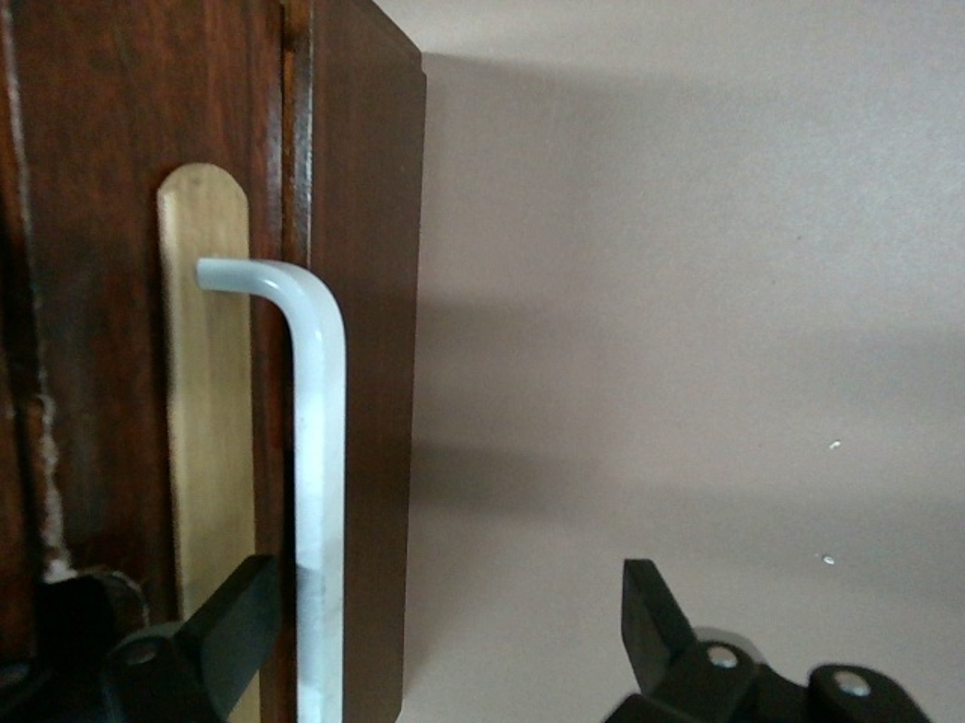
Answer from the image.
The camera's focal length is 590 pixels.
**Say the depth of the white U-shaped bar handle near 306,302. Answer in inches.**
From the lens, the white U-shaped bar handle near 306,302 is about 5.1 in away.

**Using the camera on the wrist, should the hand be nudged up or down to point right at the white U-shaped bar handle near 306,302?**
In my own camera frame, to point at the white U-shaped bar handle near 306,302 I have to go up.

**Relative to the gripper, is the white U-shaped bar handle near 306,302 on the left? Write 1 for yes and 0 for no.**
1

